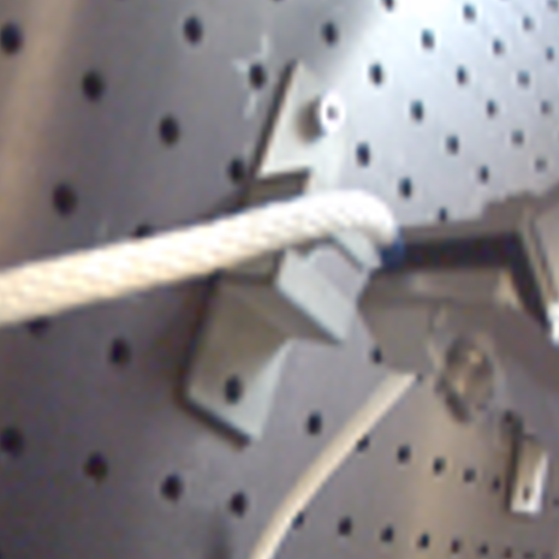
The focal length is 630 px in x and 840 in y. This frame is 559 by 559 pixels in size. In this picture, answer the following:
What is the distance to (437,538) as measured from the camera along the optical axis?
0.25 metres

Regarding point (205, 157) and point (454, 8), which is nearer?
point (205, 157)

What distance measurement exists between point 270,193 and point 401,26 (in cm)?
9.1

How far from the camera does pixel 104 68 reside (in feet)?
0.52

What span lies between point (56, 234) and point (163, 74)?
4.6 cm

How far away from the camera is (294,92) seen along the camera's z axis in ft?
0.64

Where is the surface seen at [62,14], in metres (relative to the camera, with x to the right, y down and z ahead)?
(-0.056, -0.052, 0.151)

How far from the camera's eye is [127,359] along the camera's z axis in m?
0.17

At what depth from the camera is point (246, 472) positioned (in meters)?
0.19

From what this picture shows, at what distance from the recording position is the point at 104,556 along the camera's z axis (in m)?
0.16

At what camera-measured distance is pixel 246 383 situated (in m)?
0.18

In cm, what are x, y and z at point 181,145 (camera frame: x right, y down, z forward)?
(-2.8, -2.9, 17.5)

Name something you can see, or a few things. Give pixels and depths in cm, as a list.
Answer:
- clip (270, 312): 18.2 cm

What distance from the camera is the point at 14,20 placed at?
0.471 ft

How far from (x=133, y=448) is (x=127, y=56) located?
0.08 metres

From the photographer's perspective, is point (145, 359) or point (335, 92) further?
point (335, 92)

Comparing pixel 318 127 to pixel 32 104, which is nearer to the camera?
pixel 32 104

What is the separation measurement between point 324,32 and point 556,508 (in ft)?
0.80
